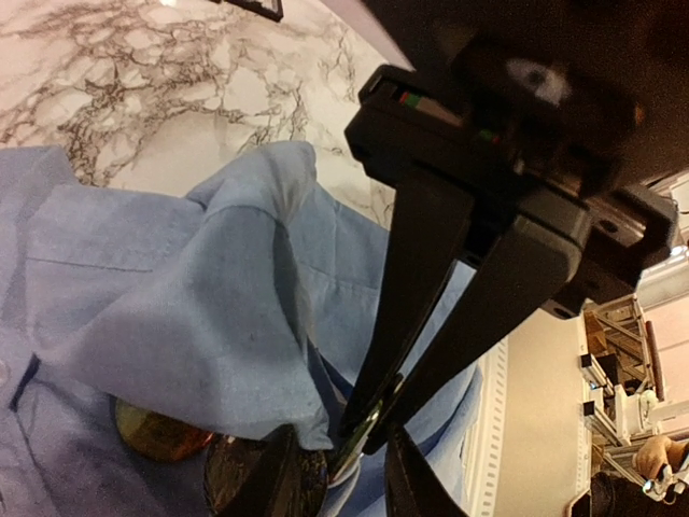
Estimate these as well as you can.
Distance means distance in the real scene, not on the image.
point (141, 94) distance from point (163, 392): 20.7 cm.
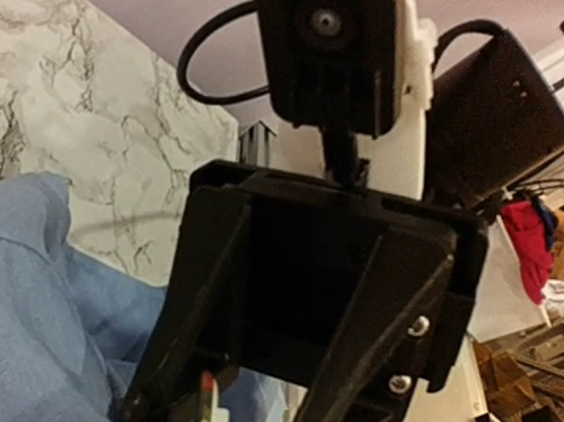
point (343, 334) distance from point (208, 301): 3.6 cm.
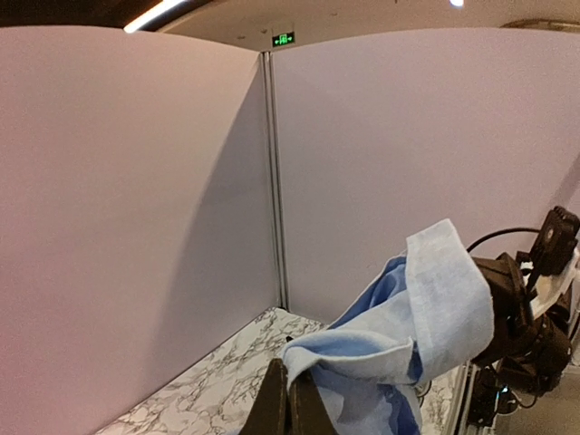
point (401, 65) distance from point (125, 115): 70.9 cm.
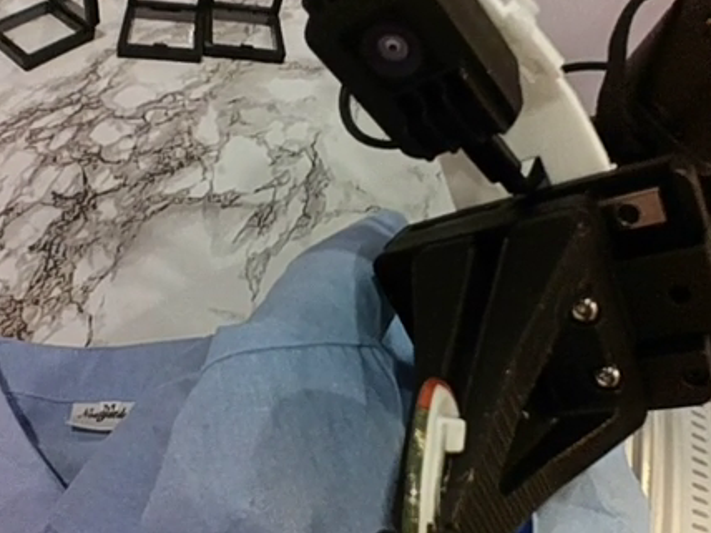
point (303, 389) distance from point (427, 266): 4.6 cm.
